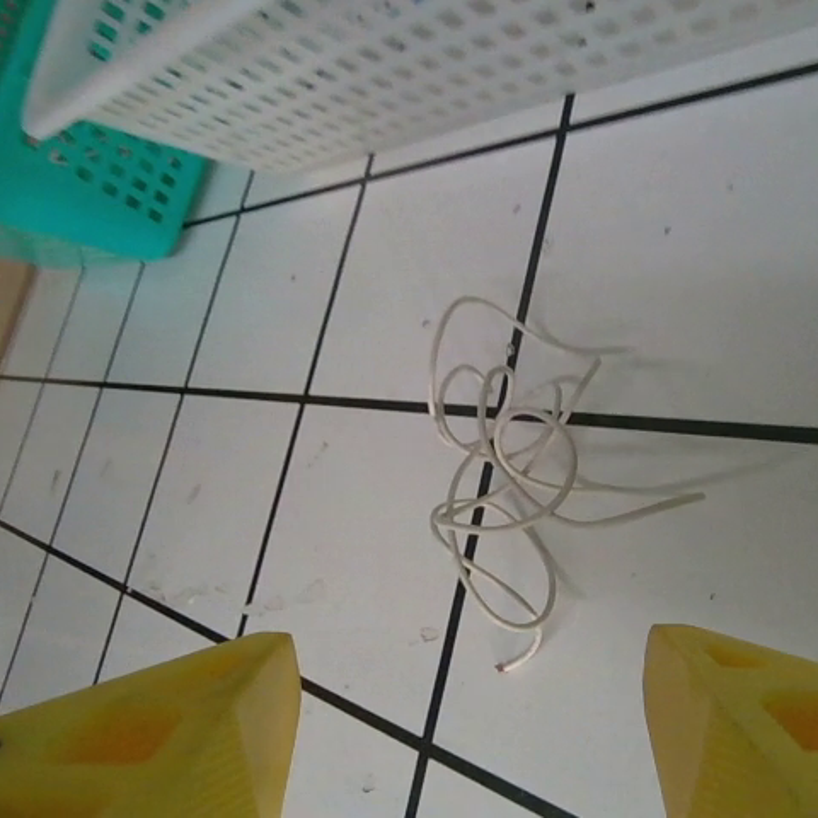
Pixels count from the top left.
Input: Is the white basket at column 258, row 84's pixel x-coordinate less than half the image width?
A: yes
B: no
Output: A
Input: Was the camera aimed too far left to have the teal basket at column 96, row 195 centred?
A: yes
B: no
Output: B
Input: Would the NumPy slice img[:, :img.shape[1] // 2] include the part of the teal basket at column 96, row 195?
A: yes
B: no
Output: A
